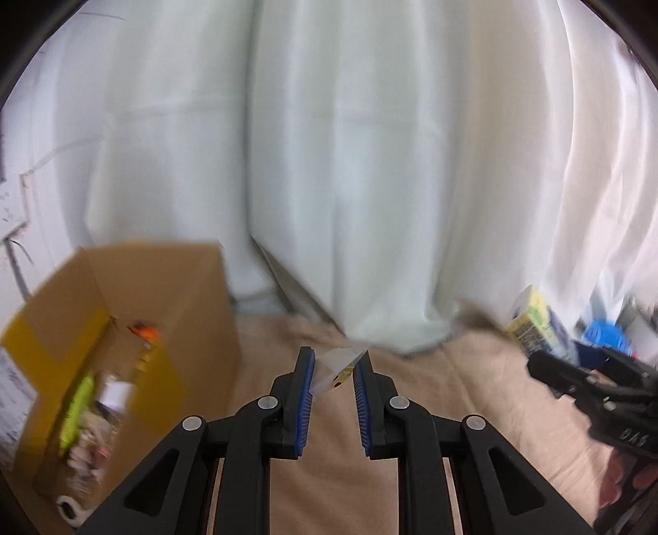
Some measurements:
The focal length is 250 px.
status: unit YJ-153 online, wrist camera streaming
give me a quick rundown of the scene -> A black two-finger gripper with blue-edged tips is holding a small pale object over a tan cloth. An open carton with mixed items inside sits on the left, and a white curtain hangs across the back. On the right, another black gripper is holding a small printed carton, with a hand partly visible below it.
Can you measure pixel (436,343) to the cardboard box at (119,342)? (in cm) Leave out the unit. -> 49.3
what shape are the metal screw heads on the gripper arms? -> round, like small discs
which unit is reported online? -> The unit online is YJ-153.
